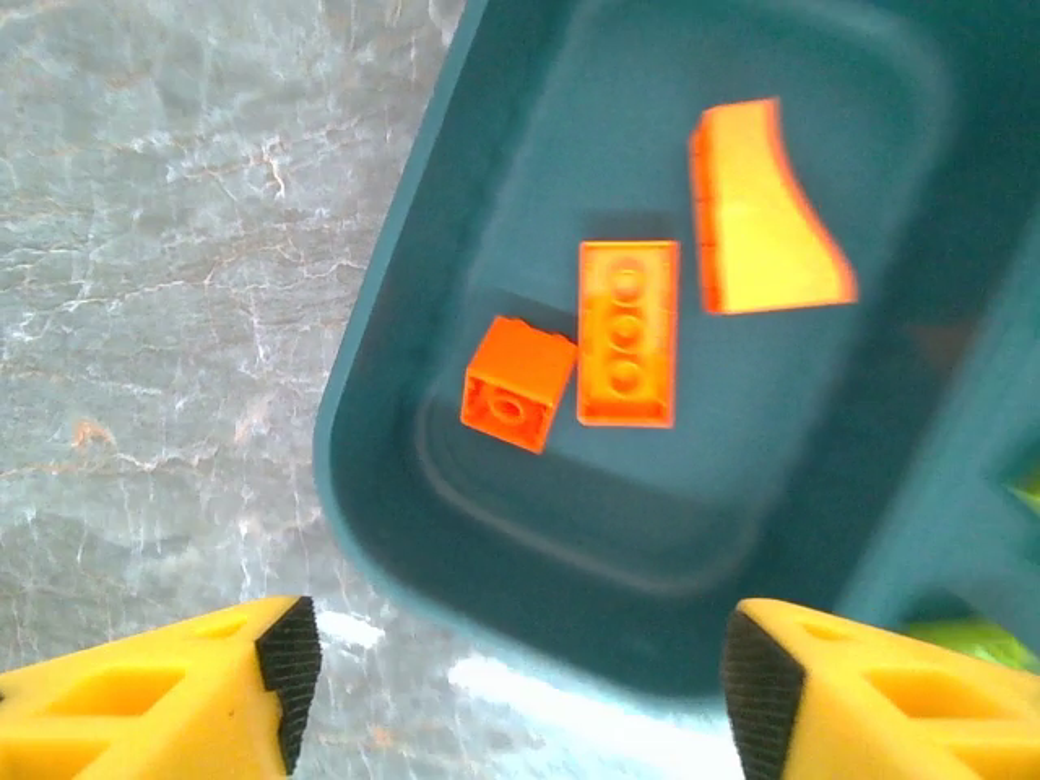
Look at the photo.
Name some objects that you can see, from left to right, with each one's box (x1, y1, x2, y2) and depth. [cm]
1. dark teal plastic tray: [315, 0, 1040, 697]; 24.5 cm
2. orange toy brick: [462, 317, 577, 453]; 21.4 cm
3. orange toy brick: [577, 240, 681, 427]; 22.5 cm
4. orange curved toy brick: [689, 99, 858, 314]; 19.8 cm

